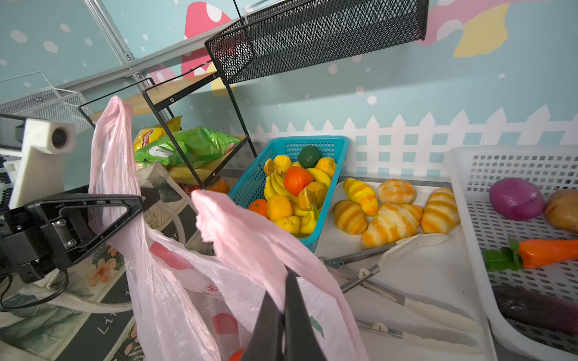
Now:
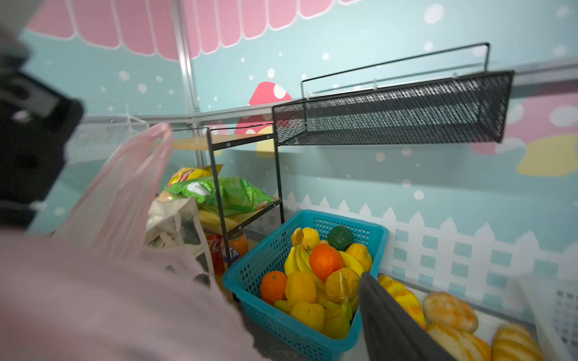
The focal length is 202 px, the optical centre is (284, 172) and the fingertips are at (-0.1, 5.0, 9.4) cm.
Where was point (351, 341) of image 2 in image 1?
[315, 236]
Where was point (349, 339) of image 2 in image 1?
[314, 235]
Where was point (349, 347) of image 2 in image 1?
[314, 240]
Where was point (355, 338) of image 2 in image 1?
[319, 233]
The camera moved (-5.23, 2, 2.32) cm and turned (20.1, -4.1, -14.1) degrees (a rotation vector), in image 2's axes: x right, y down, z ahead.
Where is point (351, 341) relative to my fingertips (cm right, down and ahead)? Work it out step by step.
Same point in image 1: (315, 236)
Lens distortion: small
With the camera's turn undone = (315, 236) rotated by (-20.1, 4.1, 14.1) degrees = (308, 338)
Shift in x = 308 - 351 = -43 px
Pixels from centre = 308 - 284 = 24 px
Depth = (focal length * move right - pixels from centre * move ahead) / shift = (202 * (-5.23) - 24 * 2.32) / (-43) = (-1056.46 - 55.68) / (-43) = -1112.14 / (-43) = 25.9 cm
Right of the camera ≈ 8.7 cm
Down from the camera ≈ 20.3 cm
From the fingertips = (right, down, depth) - fingertips = (8.7, 20.3, 25.9) - (-0.1, 5.0, 9.4) = (8.8, 15.3, 16.5) cm
Between the fingers? no
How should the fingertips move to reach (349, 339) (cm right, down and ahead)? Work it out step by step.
Same point in image 1: (314, 235)
Lens distortion: small
With the camera's turn undone = (314, 235) rotated by (-20.1, 4.1, 14.1) degrees = (307, 337)
Shift in x = 307 - 349 = -42 px
Pixels from centre = 307 - 284 = 23 px
Depth = (focal length * move right - pixels from centre * move ahead) / shift = (202 * (-5.23) - 23 * 2.32) / (-42) = (-1056.46 - 53.36) / (-42) = -1109.82 / (-42) = 26.4 cm
Right of the camera ≈ 8.6 cm
Down from the camera ≈ 20.5 cm
From the fingertips = (right, down, depth) - fingertips = (8.6, 20.5, 26.4) - (-0.1, 5.0, 9.4) = (8.7, 15.5, 17.0) cm
Between the fingers? no
